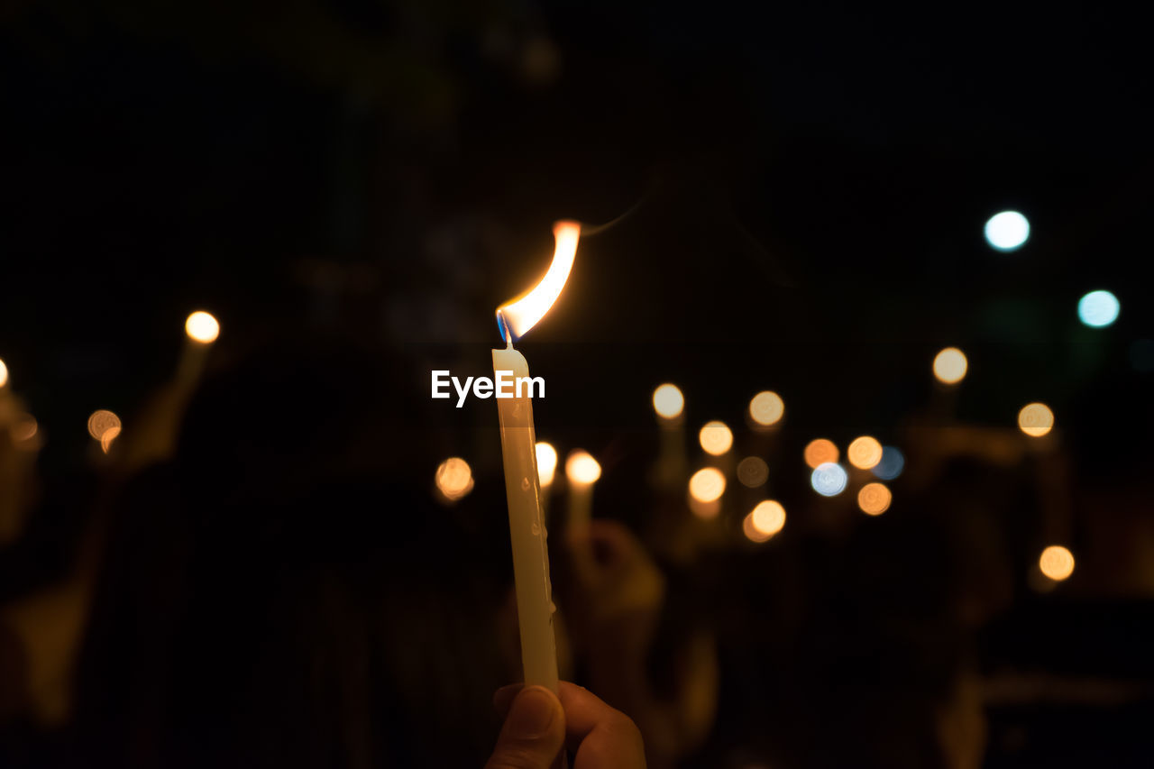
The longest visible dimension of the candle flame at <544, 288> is 4 centimetres.
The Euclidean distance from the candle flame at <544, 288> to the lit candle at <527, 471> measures 7 centimetres.
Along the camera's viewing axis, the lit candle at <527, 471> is 27 centimetres out.
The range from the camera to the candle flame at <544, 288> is 31 centimetres.
